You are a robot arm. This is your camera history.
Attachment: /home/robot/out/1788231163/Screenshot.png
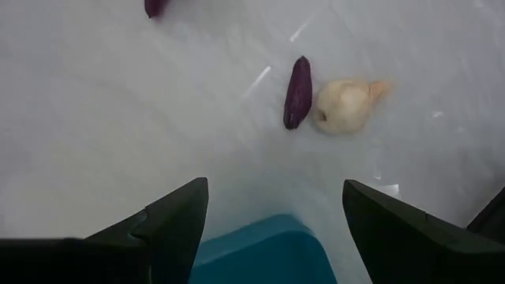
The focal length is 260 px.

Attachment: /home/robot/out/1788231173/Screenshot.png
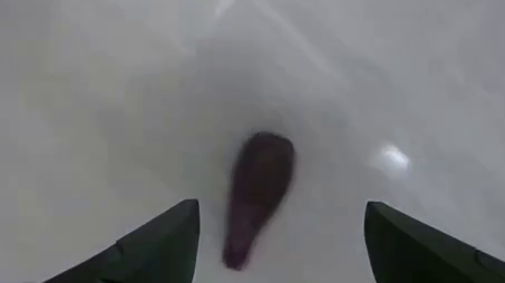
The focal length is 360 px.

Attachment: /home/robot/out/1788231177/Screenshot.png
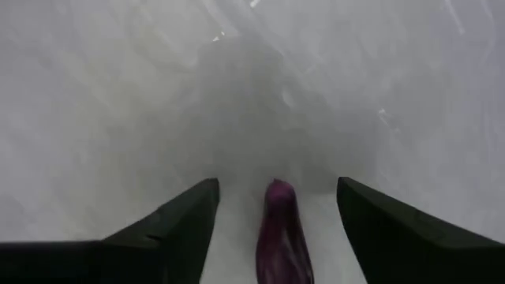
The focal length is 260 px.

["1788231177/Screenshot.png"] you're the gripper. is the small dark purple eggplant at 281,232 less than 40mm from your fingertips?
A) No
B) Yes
B)
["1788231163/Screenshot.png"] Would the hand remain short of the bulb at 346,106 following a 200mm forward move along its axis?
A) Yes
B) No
B)
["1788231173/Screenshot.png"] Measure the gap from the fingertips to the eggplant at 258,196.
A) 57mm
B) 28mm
B)
